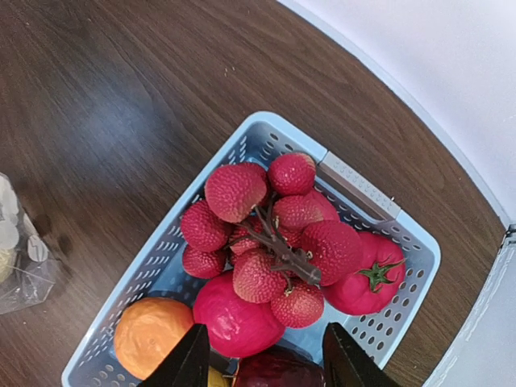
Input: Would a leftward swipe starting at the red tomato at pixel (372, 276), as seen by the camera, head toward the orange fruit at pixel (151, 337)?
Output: yes
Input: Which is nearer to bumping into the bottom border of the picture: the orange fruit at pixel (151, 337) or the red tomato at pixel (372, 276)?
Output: the orange fruit
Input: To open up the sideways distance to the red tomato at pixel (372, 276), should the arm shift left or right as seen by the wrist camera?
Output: left
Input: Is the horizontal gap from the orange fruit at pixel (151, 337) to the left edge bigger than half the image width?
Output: no
